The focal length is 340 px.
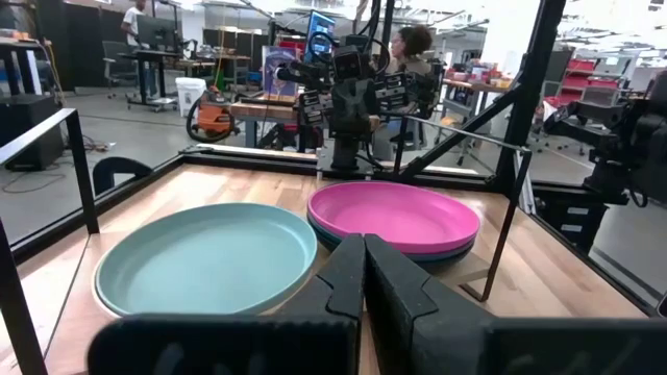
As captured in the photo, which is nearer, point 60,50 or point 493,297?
point 493,297

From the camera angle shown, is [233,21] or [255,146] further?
[233,21]

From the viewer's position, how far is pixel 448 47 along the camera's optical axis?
182.83 inches

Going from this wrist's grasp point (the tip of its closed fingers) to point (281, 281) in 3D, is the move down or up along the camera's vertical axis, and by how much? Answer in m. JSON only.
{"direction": "down", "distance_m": 0.063}

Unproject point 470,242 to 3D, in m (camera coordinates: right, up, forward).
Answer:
(0.143, -0.055, 0.358)

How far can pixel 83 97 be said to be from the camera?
5.329 m

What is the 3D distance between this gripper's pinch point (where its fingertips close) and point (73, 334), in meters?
0.256

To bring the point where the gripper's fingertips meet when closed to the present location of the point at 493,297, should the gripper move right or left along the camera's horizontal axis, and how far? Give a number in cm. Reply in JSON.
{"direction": "right", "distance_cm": 17.9}

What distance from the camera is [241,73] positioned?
15.902 feet

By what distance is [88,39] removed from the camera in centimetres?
499.1

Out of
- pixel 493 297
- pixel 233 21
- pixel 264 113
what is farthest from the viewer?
pixel 233 21

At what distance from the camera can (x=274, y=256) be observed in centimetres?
33.7

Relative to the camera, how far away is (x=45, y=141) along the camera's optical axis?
2979mm

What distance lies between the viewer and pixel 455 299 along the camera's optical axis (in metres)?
0.064

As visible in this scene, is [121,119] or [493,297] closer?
[493,297]

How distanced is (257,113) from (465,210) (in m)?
1.507

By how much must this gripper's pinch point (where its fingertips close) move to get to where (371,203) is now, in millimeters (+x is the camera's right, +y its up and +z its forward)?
(39, 1, 353)

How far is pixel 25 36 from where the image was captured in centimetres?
359.3

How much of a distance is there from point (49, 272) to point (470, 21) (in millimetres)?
5126

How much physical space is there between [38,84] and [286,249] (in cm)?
466.9

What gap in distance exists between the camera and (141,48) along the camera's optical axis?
4.830 m

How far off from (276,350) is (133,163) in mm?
689

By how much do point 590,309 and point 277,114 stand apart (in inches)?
62.06

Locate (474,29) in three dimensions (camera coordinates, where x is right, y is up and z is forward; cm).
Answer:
(186.5, 215.5, 449.4)

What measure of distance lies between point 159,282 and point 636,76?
18.770 feet

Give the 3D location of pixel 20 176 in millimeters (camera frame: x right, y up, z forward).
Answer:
(-2599, 111, 2748)

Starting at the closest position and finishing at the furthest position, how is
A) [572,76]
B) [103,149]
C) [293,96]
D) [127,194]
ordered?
[127,194]
[293,96]
[103,149]
[572,76]
